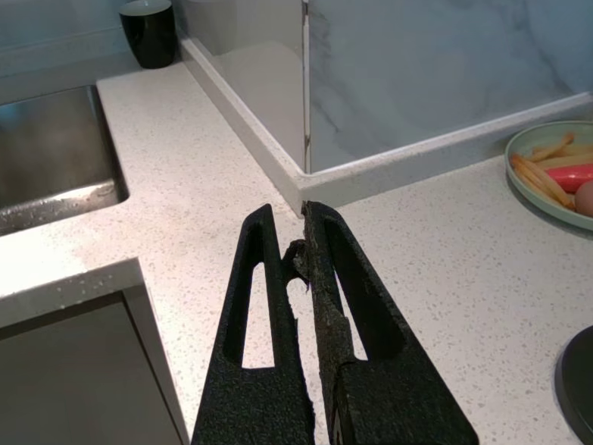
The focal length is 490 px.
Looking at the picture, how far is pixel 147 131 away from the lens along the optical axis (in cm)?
69.4

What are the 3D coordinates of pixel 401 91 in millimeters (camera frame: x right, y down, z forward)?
(105, -133, 509)

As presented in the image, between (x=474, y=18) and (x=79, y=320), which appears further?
(x=79, y=320)

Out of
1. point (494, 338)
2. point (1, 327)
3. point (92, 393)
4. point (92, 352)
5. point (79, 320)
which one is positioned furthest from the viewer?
point (92, 393)

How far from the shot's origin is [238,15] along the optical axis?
0.57m

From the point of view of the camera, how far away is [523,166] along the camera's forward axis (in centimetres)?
56.1

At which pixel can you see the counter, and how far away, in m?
(198,170), 0.615 m

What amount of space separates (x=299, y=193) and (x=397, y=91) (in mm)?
143

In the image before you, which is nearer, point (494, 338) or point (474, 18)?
point (494, 338)

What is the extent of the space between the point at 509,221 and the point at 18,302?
50.8 cm

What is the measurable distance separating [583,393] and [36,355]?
0.53 metres

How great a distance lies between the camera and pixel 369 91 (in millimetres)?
492

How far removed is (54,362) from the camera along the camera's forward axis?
55.0cm

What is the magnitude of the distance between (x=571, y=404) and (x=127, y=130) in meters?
0.62

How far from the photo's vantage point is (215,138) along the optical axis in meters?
0.67

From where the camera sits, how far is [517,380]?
0.38 metres

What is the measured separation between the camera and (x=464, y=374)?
385 millimetres

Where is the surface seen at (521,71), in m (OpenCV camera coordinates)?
(0.249, -0.168, 0.568)
